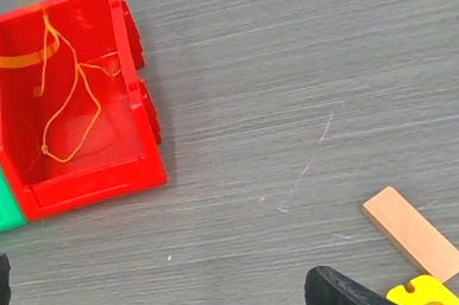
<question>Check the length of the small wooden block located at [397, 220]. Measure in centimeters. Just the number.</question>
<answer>7.3</answer>
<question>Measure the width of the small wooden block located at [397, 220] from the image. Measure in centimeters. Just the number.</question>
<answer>2.8</answer>
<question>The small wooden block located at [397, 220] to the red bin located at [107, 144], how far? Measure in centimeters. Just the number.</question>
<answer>24.8</answer>
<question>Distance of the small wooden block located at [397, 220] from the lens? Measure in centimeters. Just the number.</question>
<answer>36.0</answer>
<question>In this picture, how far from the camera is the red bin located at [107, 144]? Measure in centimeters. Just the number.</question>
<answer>46.2</answer>
